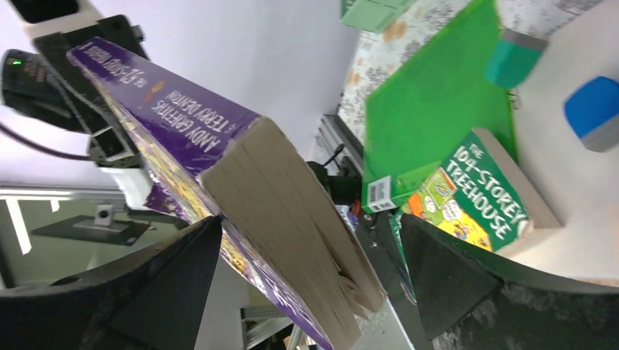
Scanning the image right to left, which of the green folder at 437,100 or the book at 231,171 would the arm reach last? The book
If the image were flipped horizontally, which would be further left, the green folder at 437,100 or the book at 231,171? The green folder
If the true camera distance of the book at 231,171 were mistakenly recorded as the distance of the green folder at 437,100, would the recorded value for the green folder at 437,100 be too low or too high? Too low
With y measured upward from the image's bottom edge, which of the green folder at 437,100 or the book at 231,171 comes first when sorting by y ascending? The book
Moving at the same steady speed straight from the camera, which could the gripper reach first, the book at 231,171 or the green folder at 437,100? The book
